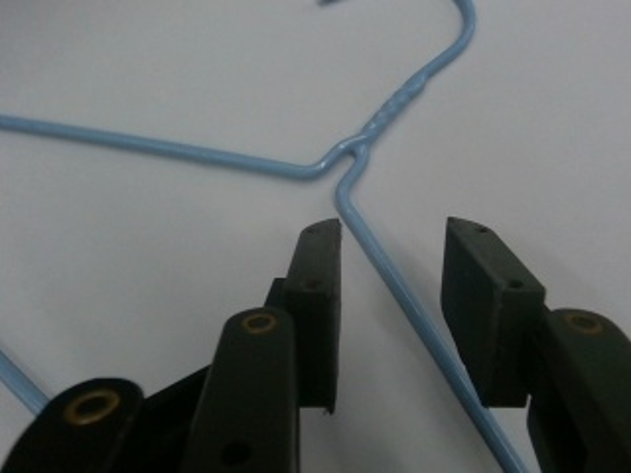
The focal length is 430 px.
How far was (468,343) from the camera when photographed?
8.2cm

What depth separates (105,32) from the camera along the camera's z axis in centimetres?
17.0

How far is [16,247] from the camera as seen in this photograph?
143 mm

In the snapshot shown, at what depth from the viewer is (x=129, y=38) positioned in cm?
16.8

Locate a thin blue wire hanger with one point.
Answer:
[233, 156]

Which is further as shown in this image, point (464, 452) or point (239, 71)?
point (239, 71)

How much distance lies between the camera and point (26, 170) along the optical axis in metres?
0.152

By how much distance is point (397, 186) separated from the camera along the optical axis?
0.137 metres

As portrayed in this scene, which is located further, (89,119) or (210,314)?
(89,119)

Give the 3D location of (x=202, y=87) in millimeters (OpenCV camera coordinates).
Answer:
(-40, -53, 157)

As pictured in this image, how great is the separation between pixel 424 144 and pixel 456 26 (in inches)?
2.11

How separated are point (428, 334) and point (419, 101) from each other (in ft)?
0.262

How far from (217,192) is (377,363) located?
74 millimetres

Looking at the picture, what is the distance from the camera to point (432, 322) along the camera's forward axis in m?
0.122

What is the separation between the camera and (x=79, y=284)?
13.7 cm

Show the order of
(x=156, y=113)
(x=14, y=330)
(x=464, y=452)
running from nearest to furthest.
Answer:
(x=464, y=452)
(x=14, y=330)
(x=156, y=113)

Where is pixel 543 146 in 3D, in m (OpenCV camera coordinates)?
(0.076, -0.030, 0.137)

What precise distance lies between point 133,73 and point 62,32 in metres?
0.036
